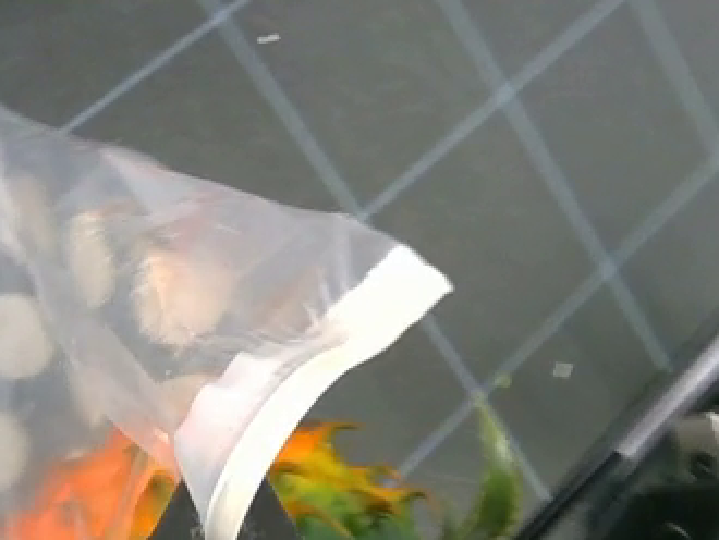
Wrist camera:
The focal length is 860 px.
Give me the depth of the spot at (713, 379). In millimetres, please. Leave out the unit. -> 501
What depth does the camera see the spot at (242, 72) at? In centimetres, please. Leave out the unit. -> 38.2
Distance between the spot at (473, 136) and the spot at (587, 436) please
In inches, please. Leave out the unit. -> 6.7
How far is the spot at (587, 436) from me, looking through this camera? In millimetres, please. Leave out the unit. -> 466
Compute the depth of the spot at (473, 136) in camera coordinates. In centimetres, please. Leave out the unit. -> 43.8
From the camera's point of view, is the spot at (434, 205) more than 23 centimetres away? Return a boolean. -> True
